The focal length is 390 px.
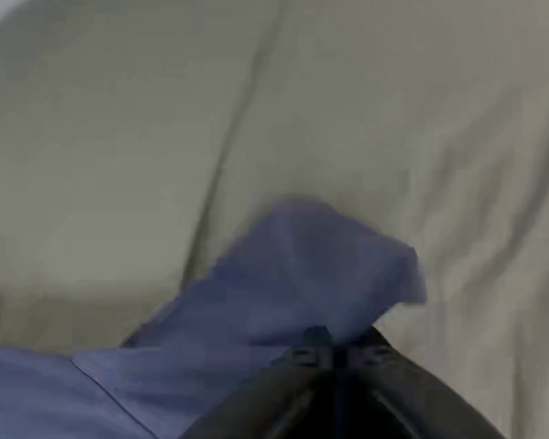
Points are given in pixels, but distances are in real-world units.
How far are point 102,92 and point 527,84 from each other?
42.3cm

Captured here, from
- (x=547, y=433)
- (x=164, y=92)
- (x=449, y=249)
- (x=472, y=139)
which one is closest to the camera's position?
(x=547, y=433)

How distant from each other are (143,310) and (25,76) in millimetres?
479

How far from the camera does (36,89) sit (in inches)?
18.75

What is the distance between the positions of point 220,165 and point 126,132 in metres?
0.12

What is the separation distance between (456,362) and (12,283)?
1.230ft

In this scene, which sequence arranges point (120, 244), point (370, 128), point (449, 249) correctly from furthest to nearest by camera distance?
point (120, 244)
point (370, 128)
point (449, 249)

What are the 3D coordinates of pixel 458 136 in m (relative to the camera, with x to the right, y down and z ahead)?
(0.126, -0.056, 0.245)

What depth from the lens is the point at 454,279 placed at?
20.9 centimetres

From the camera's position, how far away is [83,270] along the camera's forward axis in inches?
11.91

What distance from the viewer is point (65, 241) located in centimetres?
32.3

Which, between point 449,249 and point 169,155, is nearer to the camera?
point 449,249

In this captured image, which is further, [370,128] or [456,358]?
[370,128]

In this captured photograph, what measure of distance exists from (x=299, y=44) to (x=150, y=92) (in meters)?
0.16

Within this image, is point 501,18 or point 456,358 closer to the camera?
point 456,358

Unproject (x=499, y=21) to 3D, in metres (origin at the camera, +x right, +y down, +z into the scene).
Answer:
(0.198, -0.175, 0.277)

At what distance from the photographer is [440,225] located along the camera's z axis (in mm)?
225

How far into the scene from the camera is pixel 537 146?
22.2 cm

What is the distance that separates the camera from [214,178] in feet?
0.97

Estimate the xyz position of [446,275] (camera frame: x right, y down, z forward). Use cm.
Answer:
(9.9, 3.4, 21.2)

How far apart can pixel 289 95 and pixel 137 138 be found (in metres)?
0.15

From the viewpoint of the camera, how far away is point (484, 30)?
278mm

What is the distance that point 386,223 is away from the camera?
0.24 meters
